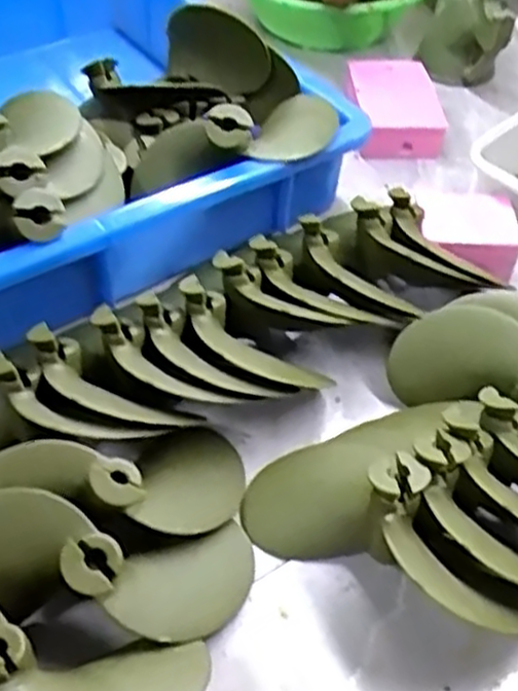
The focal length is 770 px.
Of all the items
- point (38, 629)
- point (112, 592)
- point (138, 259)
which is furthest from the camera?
point (138, 259)

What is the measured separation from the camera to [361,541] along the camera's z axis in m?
0.38

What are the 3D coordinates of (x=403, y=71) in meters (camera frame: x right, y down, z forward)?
(0.126, -0.239, 0.661)

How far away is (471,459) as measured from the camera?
1.203 feet

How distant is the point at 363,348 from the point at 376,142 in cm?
19.2

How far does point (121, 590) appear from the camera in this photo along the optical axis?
340 mm

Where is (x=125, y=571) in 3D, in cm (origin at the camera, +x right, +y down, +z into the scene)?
(-6.0, 10.1, 34.9)

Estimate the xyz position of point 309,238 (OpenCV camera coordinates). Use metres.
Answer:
(0.032, -0.067, 0.475)

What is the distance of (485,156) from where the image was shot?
54.7 centimetres

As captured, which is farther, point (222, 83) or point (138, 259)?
point (222, 83)

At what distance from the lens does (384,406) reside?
46.1 cm

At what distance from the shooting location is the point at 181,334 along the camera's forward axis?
1.415 feet

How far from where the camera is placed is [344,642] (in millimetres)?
362

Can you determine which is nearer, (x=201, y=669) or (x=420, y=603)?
(x=201, y=669)

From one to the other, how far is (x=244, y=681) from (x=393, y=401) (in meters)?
0.18

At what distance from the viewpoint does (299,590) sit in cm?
37.7

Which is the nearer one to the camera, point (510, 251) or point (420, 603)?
point (420, 603)

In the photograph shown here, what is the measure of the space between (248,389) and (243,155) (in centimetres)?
15.9

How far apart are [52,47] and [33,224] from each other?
367mm

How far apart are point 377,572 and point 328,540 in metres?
0.03

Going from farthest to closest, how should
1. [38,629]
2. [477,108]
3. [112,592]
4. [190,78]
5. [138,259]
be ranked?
[477,108] → [190,78] → [138,259] → [38,629] → [112,592]

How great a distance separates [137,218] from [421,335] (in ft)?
0.58

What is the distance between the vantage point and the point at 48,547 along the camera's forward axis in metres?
0.35
